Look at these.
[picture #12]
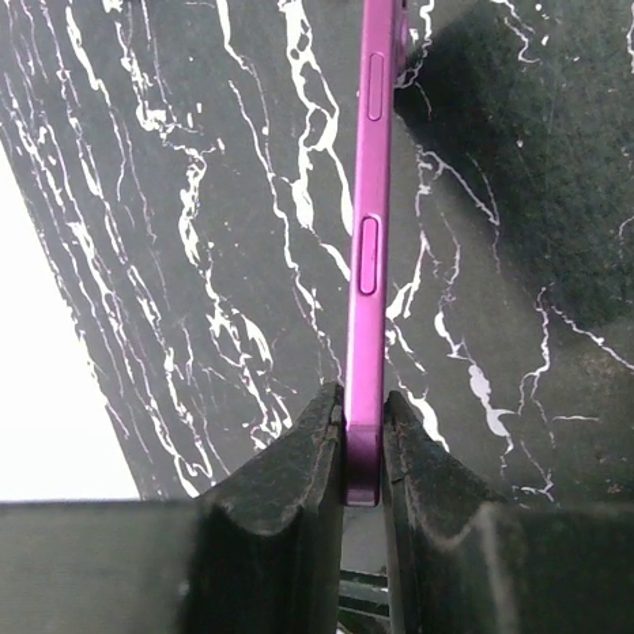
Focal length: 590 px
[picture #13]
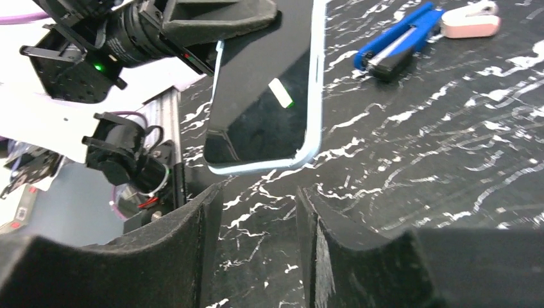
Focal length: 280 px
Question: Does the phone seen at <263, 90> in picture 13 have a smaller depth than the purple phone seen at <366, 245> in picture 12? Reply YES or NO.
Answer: NO

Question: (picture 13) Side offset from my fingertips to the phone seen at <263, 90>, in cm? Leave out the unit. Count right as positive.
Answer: 0.3

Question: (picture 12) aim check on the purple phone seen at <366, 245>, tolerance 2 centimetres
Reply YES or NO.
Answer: NO

